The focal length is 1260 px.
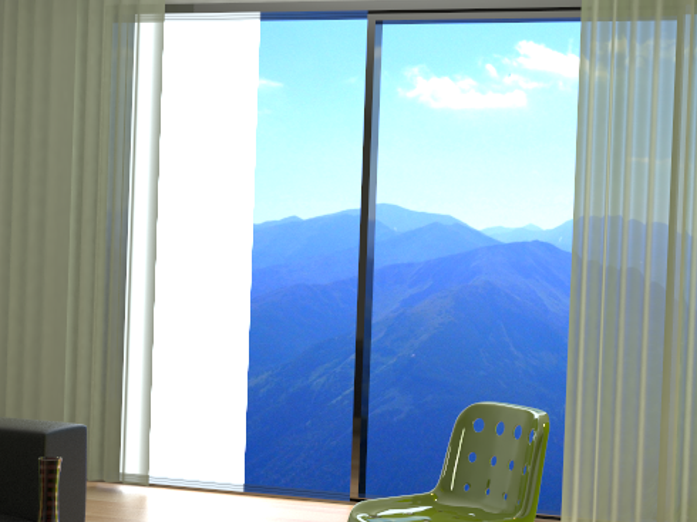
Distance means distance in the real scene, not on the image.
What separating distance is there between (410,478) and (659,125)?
24.4ft

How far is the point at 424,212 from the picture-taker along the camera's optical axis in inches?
489

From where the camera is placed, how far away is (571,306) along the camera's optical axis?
5.73m

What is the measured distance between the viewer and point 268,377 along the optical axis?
12369 millimetres

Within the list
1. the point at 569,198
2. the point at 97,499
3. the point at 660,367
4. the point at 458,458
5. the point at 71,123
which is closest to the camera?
the point at 458,458

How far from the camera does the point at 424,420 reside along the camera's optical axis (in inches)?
489

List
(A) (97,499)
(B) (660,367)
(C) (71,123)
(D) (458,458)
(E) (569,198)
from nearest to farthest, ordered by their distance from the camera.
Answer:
(D) (458,458) → (B) (660,367) → (A) (97,499) → (C) (71,123) → (E) (569,198)

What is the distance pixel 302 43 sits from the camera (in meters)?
12.4

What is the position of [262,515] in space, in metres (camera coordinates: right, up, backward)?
(-0.40, -1.19, -5.92)

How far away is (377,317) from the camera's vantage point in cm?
1246

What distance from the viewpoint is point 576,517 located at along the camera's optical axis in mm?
5685

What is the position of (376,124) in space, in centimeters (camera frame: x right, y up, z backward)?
(14, 68, -632)

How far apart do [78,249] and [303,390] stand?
19.6ft

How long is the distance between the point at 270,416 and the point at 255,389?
0.31 metres

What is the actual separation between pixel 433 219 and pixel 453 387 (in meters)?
1.66

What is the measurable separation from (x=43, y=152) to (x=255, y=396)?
233 inches

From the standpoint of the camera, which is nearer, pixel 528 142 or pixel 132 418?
pixel 132 418

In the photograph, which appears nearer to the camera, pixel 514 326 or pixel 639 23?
pixel 639 23

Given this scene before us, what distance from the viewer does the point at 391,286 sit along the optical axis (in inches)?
490

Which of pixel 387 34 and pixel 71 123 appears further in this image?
pixel 387 34

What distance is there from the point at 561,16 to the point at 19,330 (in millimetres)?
3233

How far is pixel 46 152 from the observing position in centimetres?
676

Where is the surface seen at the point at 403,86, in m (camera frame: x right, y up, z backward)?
(0.54, 1.72, -12.45)
